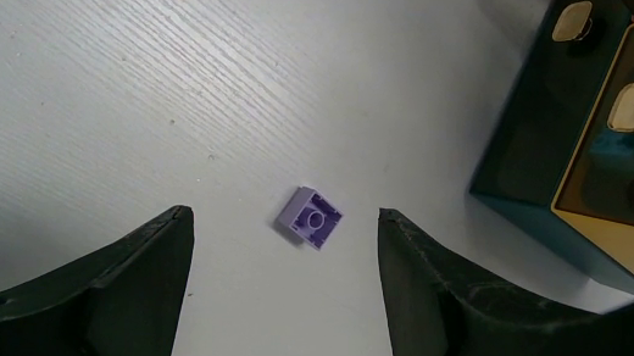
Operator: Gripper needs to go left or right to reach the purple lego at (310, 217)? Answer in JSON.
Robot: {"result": "right"}
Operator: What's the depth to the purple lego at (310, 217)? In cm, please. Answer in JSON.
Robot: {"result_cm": 33.5}
